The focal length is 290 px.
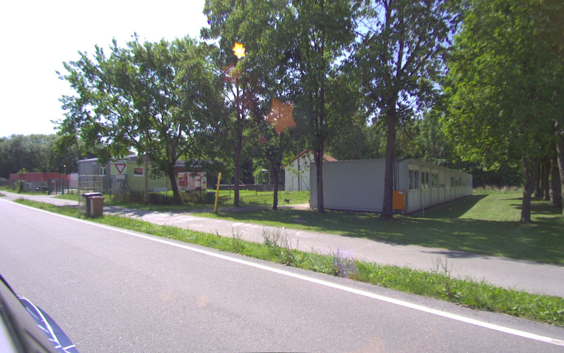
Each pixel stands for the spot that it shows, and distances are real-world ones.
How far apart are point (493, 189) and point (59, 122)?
6256 centimetres

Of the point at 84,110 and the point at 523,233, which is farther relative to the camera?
the point at 84,110

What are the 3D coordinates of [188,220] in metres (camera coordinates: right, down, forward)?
(-3.52, 1.73, 11.52)

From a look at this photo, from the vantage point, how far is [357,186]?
1708cm

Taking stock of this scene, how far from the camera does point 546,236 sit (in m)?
8.34

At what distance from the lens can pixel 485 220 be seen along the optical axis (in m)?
12.7

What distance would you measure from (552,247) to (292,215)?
952cm

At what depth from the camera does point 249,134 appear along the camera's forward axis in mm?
20355

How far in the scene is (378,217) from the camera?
14.6m

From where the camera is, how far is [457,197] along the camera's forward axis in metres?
30.4

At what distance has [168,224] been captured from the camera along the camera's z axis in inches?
421

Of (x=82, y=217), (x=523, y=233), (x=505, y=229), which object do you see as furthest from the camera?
(x=82, y=217)

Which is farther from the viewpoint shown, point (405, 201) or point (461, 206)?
point (461, 206)

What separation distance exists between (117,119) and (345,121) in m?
20.9

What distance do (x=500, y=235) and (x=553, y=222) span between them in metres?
5.16

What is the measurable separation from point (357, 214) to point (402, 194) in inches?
99.8

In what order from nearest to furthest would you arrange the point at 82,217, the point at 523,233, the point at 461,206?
the point at 523,233 < the point at 82,217 < the point at 461,206

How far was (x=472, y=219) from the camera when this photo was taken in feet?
43.0

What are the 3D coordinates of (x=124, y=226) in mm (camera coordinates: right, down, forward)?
(-5072, 1641, 9728)

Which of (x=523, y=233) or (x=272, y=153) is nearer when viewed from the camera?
(x=523, y=233)

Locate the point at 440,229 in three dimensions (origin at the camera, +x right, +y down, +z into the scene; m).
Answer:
(5.73, 1.83, 10.33)

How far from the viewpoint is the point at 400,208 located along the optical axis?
15.0 m

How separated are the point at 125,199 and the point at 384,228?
1959 cm
